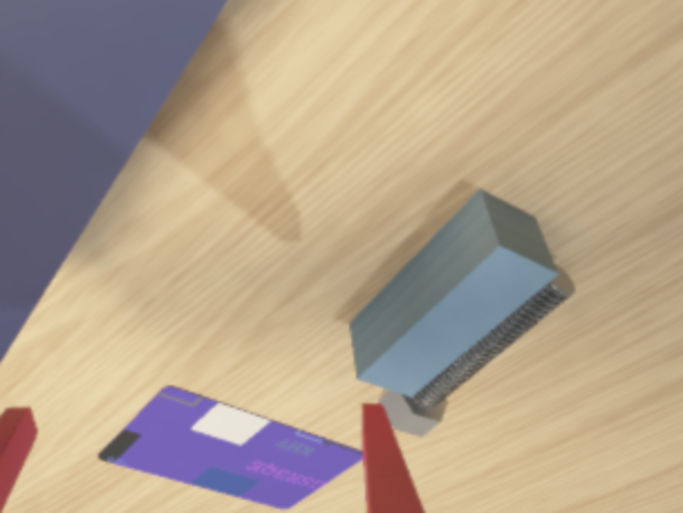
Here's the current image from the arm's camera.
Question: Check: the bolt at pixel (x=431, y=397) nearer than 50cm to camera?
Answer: yes

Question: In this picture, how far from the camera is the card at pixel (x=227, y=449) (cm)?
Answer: 25.5

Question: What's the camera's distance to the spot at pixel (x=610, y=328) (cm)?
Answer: 22.6

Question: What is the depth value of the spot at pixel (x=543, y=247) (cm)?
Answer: 17.9

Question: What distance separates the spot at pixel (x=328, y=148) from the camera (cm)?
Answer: 16.8

